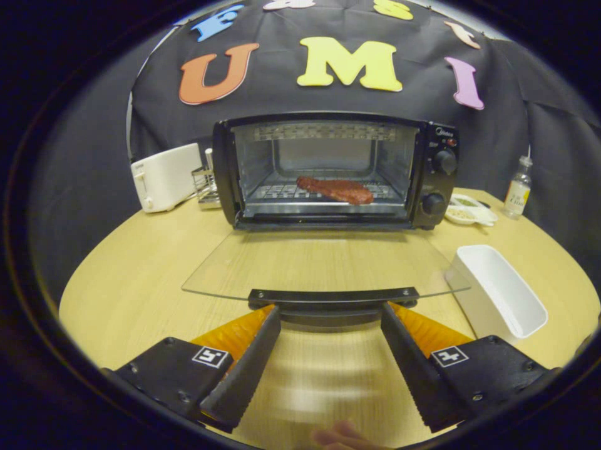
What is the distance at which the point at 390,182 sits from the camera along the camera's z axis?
329 millimetres

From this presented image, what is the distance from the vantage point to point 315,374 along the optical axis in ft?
0.370

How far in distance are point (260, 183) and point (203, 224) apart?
0.144m

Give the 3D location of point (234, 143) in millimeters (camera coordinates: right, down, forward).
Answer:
(-94, -126, 243)

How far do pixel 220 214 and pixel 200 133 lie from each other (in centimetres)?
42.2

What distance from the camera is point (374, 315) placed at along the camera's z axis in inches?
5.27

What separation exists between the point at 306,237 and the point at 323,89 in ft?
1.843

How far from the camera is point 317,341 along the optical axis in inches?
5.68

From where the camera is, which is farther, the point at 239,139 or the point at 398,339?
the point at 239,139

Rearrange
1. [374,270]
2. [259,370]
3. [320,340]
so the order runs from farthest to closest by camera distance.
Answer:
[374,270], [320,340], [259,370]

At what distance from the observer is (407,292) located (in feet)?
0.458

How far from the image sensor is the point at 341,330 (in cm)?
15.3

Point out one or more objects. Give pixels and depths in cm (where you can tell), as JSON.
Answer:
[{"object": "white toaster", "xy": [165, 177], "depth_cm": 39.2}, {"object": "toaster oven", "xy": [334, 169], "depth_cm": 44.5}, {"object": "round wooden table", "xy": [134, 280]}, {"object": "white rectangular tray", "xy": [499, 293]}, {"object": "wire rack", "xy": [277, 190]}]

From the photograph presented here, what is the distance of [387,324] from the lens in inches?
4.44

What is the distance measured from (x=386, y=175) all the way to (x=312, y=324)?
0.325m

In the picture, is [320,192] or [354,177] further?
[354,177]

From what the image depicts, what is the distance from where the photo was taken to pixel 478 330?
105 millimetres

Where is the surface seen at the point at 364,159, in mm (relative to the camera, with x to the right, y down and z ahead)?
(132, -165, 397)
